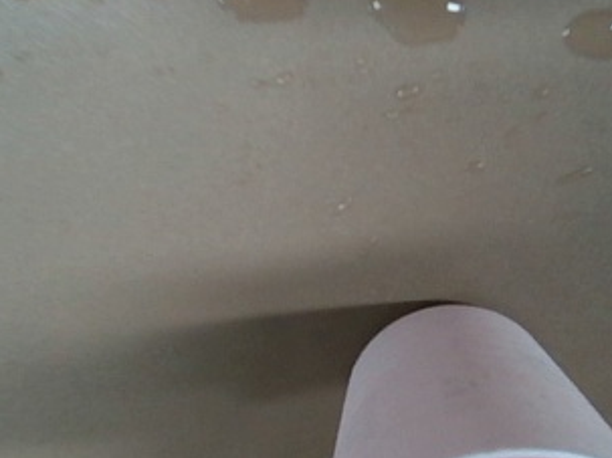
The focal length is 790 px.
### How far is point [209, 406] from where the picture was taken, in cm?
22.7

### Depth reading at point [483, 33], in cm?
19.1

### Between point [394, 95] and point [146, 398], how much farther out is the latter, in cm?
3.0

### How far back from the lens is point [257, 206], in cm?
20.6

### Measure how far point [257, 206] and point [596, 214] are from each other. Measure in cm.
9.1

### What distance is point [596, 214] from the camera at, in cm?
20.8

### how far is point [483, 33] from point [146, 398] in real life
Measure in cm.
13.6

